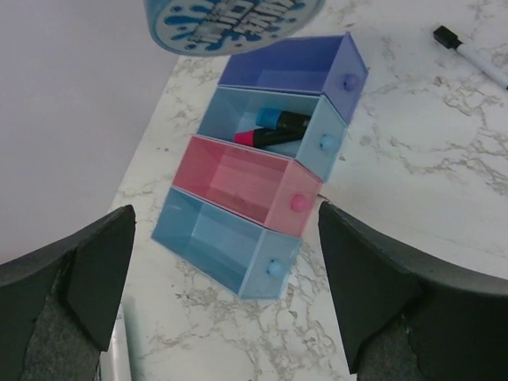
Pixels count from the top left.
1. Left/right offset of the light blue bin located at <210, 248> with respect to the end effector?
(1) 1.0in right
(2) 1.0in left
2
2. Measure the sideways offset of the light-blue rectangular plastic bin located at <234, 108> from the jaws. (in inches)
0.3in right
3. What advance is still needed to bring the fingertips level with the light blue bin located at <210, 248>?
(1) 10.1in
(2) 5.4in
2
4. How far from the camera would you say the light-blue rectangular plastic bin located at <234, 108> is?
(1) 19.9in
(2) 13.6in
1
